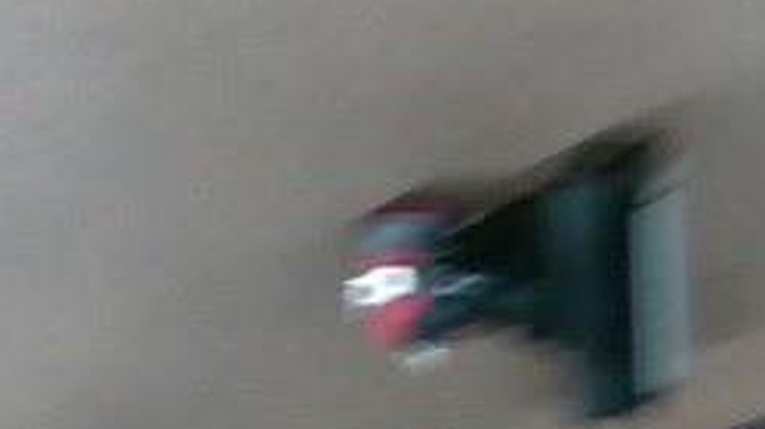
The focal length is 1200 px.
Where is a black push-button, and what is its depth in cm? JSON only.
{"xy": [522, 270], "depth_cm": 22.8}
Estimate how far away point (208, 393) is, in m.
0.276
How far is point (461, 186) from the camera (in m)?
0.249
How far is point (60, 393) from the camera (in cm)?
28.3
